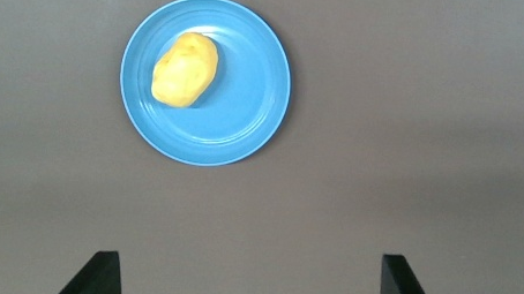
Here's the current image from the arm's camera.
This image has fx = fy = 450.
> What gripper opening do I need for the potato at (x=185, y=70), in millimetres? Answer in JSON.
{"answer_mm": 60}
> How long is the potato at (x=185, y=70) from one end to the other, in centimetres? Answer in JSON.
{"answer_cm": 9}
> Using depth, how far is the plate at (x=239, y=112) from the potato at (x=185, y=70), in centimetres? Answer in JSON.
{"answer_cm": 9}
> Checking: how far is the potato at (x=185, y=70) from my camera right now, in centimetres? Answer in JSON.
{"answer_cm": 49}
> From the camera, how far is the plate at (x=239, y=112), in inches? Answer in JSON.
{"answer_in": 21}
